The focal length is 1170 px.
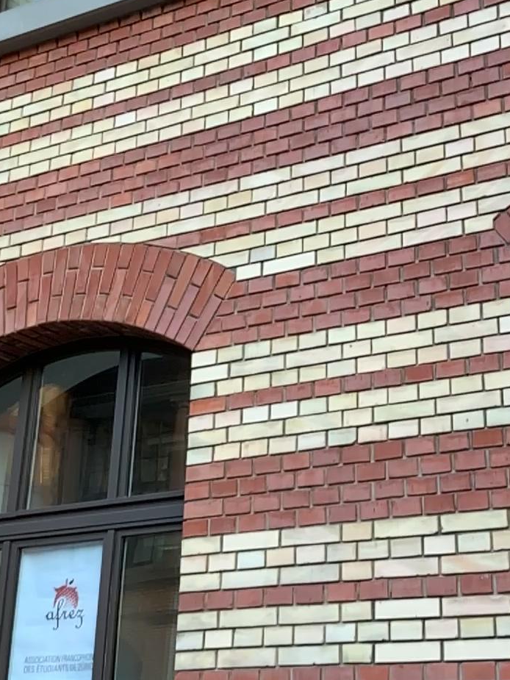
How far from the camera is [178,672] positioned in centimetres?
453

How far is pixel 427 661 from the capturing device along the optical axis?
401 centimetres

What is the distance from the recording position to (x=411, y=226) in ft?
14.9

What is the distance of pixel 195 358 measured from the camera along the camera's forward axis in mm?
4956

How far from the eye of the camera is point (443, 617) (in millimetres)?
4011

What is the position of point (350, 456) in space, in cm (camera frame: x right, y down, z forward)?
(36, 44, 440)

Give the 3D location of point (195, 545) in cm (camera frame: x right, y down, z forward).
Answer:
(-23, 80, 468)

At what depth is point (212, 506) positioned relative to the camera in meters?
4.70

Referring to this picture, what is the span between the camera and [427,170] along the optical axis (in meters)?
4.56

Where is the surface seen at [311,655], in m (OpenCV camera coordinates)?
(0.21, 1.13, 4.26)

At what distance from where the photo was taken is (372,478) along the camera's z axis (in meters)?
4.32

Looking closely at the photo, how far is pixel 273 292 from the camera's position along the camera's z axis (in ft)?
15.8
